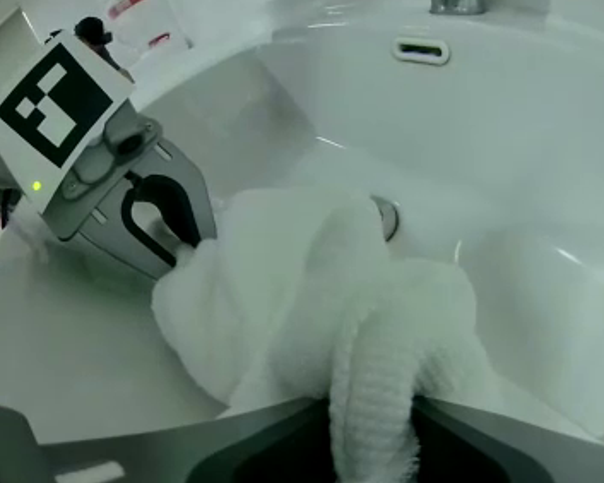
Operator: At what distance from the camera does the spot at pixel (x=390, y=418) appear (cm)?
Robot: roughly 7.1cm
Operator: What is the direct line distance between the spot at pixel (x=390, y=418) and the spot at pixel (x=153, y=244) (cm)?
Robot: roughly 21.0cm
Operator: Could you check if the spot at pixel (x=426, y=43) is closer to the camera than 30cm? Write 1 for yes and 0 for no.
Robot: 1
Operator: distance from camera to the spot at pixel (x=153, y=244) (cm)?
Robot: roughly 20.8cm
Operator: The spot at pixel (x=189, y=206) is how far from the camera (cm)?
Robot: roughly 21.4cm
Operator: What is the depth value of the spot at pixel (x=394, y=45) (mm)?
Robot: roughly 193mm
